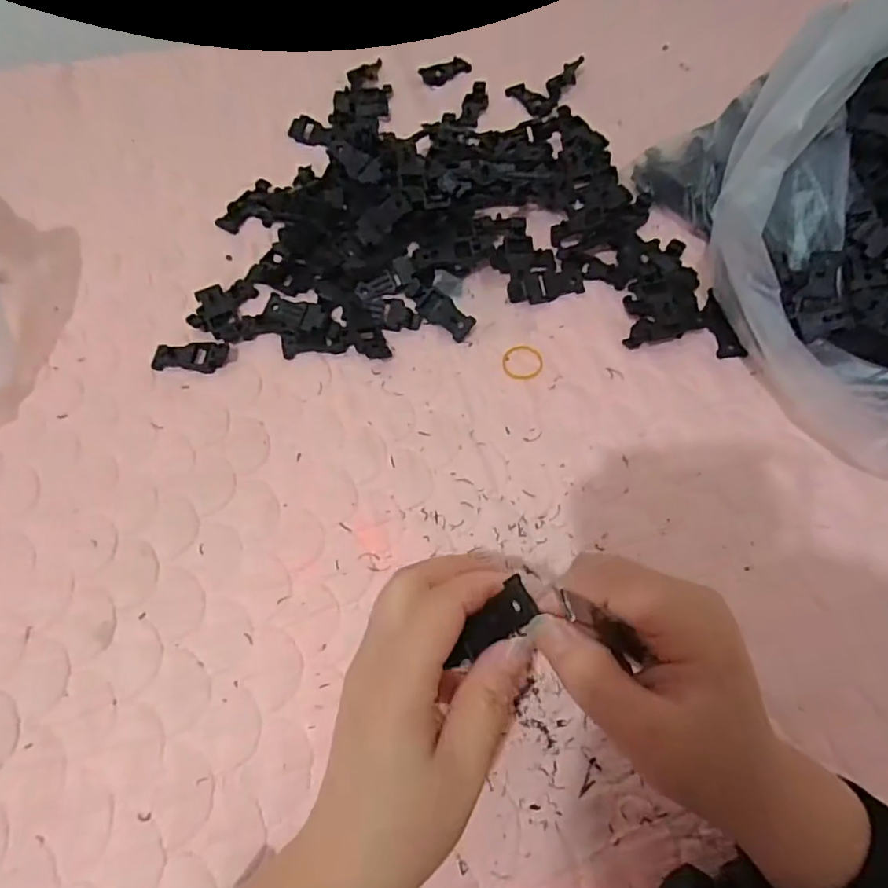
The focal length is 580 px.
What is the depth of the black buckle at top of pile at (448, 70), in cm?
57.8
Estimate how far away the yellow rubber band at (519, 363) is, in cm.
40.1
